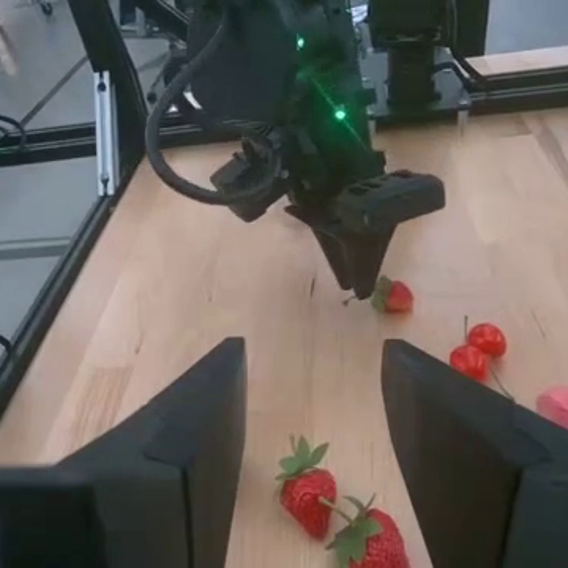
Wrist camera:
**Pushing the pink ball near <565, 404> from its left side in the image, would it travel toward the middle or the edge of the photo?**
the edge

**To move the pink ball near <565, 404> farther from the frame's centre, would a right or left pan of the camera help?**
left

